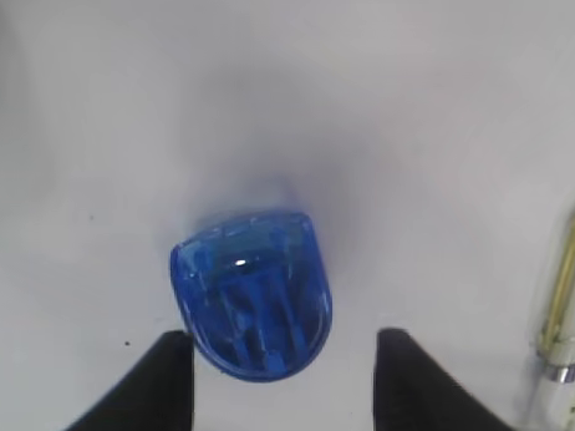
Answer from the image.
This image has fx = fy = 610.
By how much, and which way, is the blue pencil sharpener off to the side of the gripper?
left by 0.3 inches
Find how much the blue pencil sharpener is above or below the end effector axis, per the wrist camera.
up by 0.1 inches
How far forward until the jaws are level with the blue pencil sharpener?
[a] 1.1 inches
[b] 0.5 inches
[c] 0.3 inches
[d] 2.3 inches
a
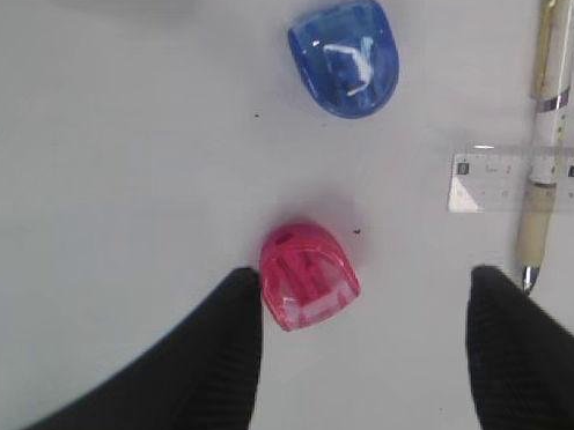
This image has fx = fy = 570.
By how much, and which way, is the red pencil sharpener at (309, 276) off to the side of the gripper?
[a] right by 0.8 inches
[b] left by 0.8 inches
b
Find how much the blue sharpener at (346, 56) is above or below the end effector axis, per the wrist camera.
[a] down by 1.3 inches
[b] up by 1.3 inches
b
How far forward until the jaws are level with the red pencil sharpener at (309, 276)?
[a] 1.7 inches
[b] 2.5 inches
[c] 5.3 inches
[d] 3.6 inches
d
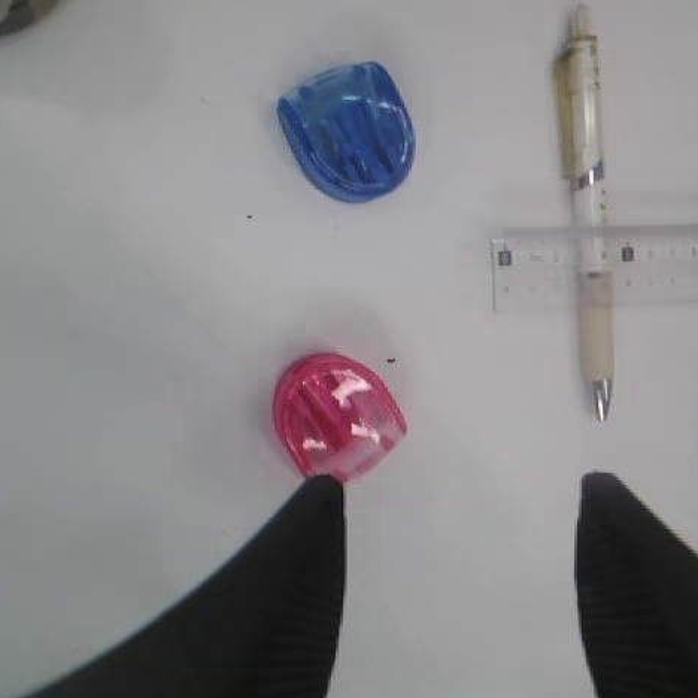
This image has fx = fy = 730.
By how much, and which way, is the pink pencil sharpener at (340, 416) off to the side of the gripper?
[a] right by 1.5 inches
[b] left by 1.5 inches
b
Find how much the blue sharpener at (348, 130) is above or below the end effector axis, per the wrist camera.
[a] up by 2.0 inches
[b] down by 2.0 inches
a
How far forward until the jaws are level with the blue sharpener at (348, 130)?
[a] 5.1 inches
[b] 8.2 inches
a
